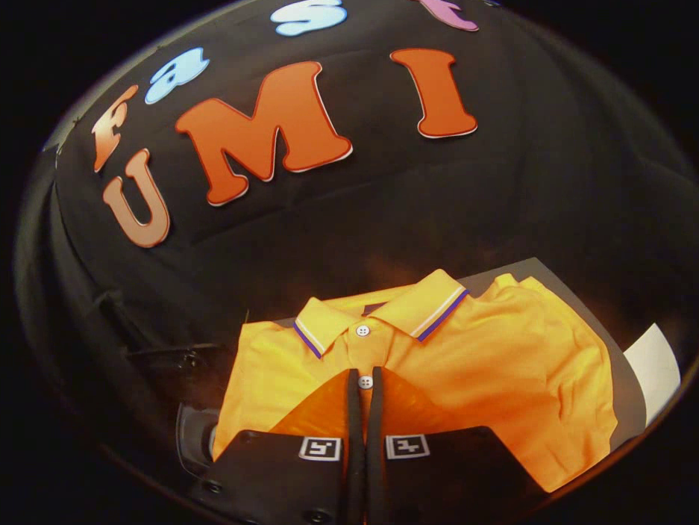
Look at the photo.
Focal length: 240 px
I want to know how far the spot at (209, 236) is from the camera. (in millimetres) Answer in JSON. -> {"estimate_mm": 615}
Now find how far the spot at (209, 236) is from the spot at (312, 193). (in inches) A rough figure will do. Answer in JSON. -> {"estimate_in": 13}
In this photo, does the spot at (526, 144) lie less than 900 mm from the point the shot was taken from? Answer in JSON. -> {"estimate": true}
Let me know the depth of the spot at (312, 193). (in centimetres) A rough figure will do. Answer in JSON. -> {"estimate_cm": 57}
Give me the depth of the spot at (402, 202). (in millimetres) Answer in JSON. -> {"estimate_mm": 588}
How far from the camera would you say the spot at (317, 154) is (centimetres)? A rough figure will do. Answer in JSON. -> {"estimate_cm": 51}
